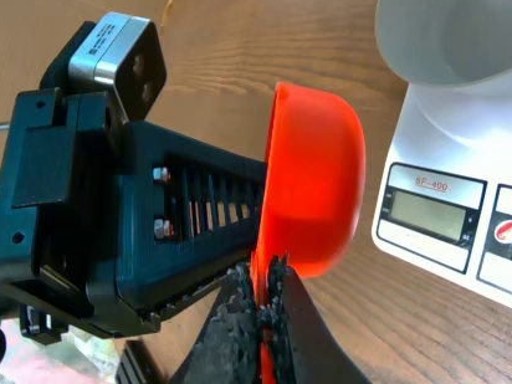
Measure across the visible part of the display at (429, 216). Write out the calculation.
Real size ≈ 4.7 cm
Endpoints: (393, 206), (463, 226)
Size in the image = √((463 − 393)² + (226 − 206)²) = 73 px
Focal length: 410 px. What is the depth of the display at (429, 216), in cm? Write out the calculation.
Depth = focal length × real size / size in the image = 410 × 4.7 / 73 = 26.4 cm
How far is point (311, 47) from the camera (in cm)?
43.1
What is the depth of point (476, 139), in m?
0.224
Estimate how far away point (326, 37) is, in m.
0.413
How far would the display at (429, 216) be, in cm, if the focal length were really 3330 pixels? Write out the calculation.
Depth = focal length × real size / size in the image = 3330 × 4.7 / 73 = 214.4 cm
